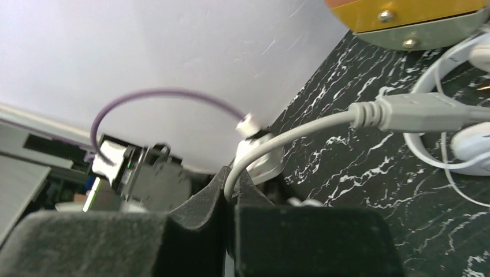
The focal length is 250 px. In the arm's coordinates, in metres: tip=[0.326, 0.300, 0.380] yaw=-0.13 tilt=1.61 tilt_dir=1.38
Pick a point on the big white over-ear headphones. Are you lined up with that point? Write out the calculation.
Big white over-ear headphones: at (472, 50)
Where the gripper would land if lowered vertically: (485, 272)
Offset right in the image: about 0.152 m (measured in the arm's xy plane; from this camera angle, the point appears left of the landing spot)
Offset up in the image: about 0.229 m
Image right, in the arm's axes = (cos(yaw), sin(yaw)) = (cos(-0.13), sin(-0.13)) = (0.992, -0.130)
Image up, in the arm's axes = (-sin(yaw), cos(yaw)) = (0.130, 0.992)
Move = offset right * image right + offset up * image up = 0.152 * (0.992, -0.130) + 0.229 * (0.130, 0.992) = (0.181, 0.207) m
Goal = tip + move = (0.326, 0.300) + (0.181, 0.207) = (0.507, 0.507) m
Distance to move = sqrt(0.181^2 + 0.207^2) = 0.275 m
Lined up (within 0.02 m)? 0.275 >= 0.02, so no
